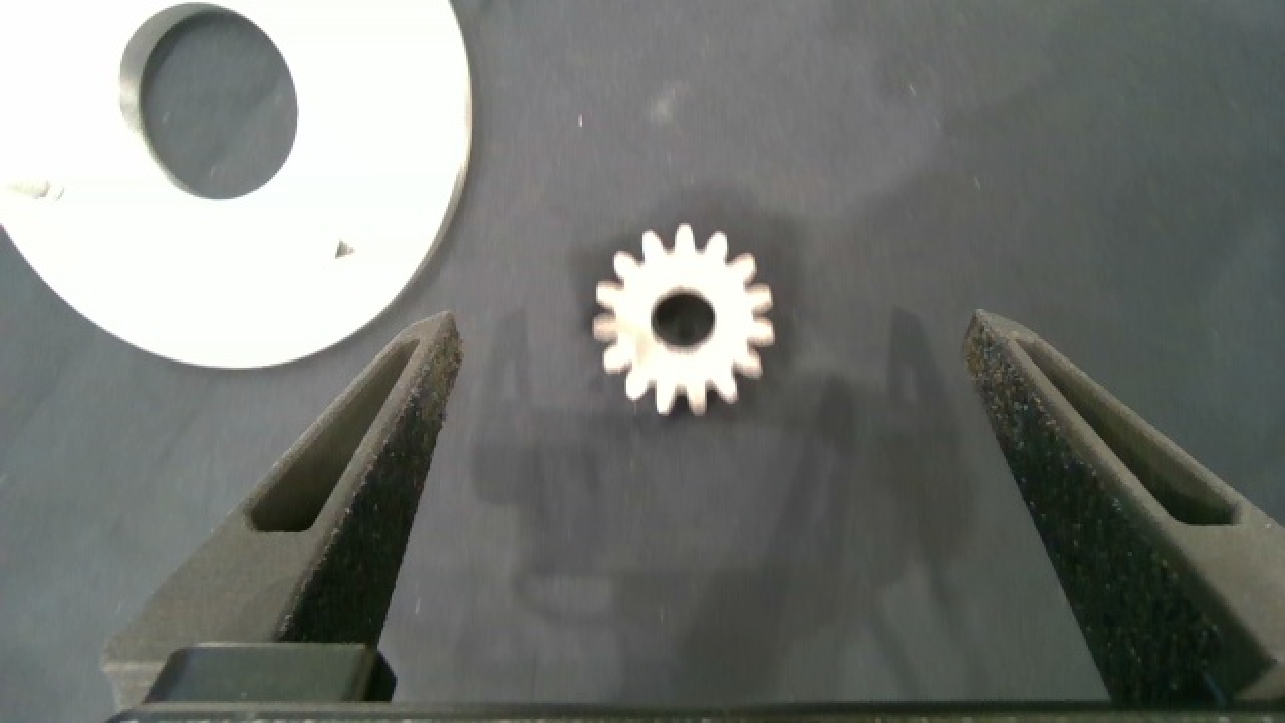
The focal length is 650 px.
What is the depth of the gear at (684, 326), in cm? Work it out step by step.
Real size ≈ 4.0 cm
Edge pixels: (684, 225), (684, 392)
Size in pixels = 392 − 225 = 167 px
Depth = focal length × real size / size in pixels = 650 × 4.0 / 167 = 15.6 cm
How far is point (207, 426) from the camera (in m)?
0.195
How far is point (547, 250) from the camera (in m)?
0.179
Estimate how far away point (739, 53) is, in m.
0.169
